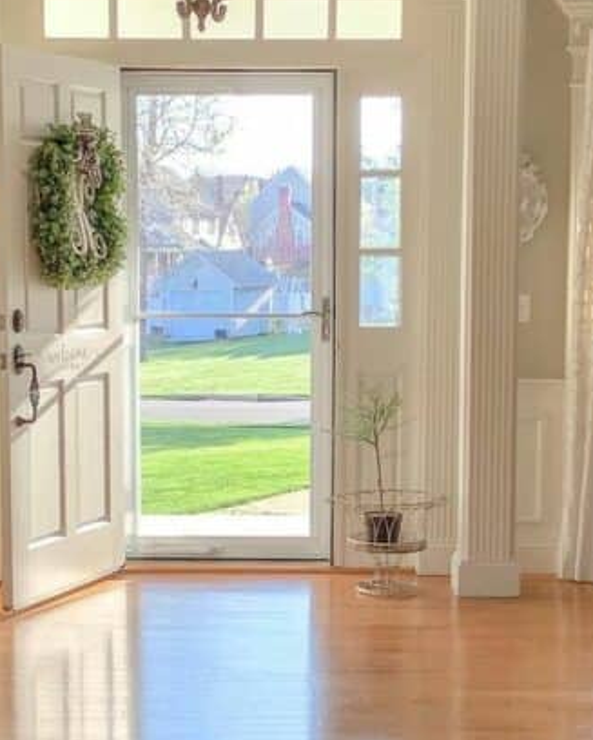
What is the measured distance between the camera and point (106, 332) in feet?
19.6

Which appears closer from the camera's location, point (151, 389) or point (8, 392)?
point (8, 392)

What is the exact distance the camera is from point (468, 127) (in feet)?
19.2

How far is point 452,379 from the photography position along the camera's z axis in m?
6.21

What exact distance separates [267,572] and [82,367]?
49.8 inches

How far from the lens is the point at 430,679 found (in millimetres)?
4739

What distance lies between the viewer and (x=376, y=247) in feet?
20.5

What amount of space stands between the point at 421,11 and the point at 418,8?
0.03m

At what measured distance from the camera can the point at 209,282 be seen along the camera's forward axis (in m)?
6.37

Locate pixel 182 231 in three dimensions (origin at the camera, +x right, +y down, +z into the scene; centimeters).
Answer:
(-52, -63, 638)

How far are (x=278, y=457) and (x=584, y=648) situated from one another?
2.80 meters

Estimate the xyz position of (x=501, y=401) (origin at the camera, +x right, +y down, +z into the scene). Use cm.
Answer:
(85, 13, 591)

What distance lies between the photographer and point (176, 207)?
6362 millimetres

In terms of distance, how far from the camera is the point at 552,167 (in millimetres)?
6195

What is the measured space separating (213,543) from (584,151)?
2.40m

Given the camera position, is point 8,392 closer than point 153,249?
Yes

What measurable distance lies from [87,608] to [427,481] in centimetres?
163

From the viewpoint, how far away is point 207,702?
4.45m

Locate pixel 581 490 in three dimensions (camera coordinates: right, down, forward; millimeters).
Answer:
(1228, 522, 6106)

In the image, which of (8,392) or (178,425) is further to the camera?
(178,425)

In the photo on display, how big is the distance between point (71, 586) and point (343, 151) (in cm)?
221
